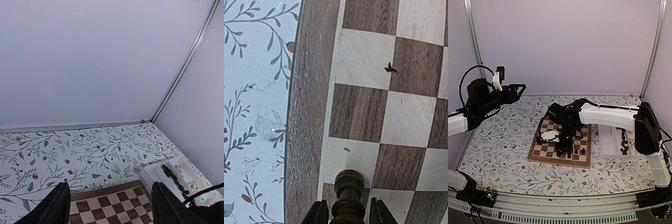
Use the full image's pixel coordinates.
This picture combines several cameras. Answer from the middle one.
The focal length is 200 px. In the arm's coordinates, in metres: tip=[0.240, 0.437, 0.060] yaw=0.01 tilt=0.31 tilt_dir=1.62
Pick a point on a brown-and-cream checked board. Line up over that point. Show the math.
Brown-and-cream checked board: pixel (421, 101)
Where the gripper would land: (348, 184)
Error right in the picture ≈ 0.043 m
Error up in the picture ≈ 0.051 m
Picture right, in the arm's axes = (cos(yaw), sin(yaw)) = (cos(0.01), sin(0.01)) = (1.000, 0.010)
Picture up, in the arm's axes = (-sin(yaw), cos(yaw)) = (-0.010, 1.000)
Move = error right * picture right + error up * picture up = 0.043 * (1.000, 0.010) + 0.051 * (-0.010, 1.000) = (0.042, 0.051) m
New position = tip + move = (0.240, 0.437) + (0.042, 0.051) = (0.282, 0.488) m
Distance to move = sqrt(0.042^2 + 0.051^2) = 0.066 m
Lined up before the move (within 0.02 m)? 0.066 >= 0.02, so no
